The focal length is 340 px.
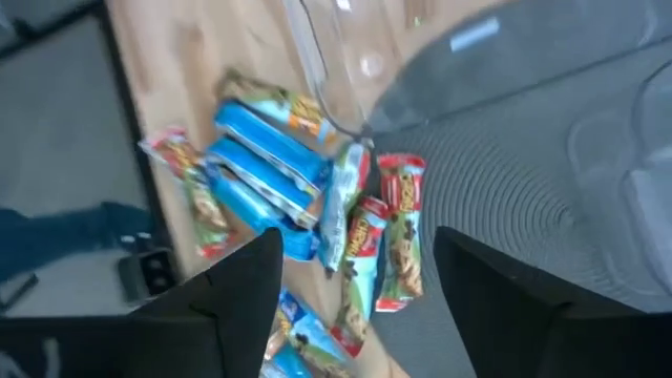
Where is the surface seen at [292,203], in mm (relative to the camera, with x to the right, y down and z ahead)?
(-37, 16, 301)

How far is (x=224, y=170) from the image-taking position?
316 mm

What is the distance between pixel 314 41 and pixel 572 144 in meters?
0.236

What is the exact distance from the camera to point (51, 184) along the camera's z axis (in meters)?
0.395

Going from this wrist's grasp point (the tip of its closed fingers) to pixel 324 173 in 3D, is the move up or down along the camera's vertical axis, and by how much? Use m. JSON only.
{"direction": "up", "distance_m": 0.029}

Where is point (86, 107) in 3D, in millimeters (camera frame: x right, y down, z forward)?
(-278, -87, 380)

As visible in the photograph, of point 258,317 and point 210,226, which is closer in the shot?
point 258,317

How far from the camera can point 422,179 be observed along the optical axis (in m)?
0.296

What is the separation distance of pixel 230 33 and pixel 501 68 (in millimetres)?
253

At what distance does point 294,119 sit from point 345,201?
3.46 inches

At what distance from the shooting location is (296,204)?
30.0 cm

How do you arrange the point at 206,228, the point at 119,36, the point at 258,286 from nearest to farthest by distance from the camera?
the point at 258,286 → the point at 206,228 → the point at 119,36

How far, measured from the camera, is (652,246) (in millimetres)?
258

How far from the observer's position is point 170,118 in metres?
0.355

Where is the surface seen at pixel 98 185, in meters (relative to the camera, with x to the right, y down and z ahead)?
(-0.264, 0.000, 0.379)

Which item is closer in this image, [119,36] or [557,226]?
[557,226]

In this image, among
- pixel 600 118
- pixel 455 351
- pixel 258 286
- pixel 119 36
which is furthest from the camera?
pixel 119 36

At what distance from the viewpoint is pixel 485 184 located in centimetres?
28.4

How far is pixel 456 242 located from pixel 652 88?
277mm

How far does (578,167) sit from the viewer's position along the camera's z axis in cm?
26.8

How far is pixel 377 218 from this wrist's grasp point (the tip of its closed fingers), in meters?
0.172

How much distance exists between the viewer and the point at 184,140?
0.343 m

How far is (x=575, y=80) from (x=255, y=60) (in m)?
0.277

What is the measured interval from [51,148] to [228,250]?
0.256 meters

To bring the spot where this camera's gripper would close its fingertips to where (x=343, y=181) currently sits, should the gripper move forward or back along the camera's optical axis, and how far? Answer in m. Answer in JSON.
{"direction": "forward", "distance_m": 0.178}

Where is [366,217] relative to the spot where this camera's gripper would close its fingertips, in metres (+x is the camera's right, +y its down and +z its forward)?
(0.016, 0.008, 0.173)
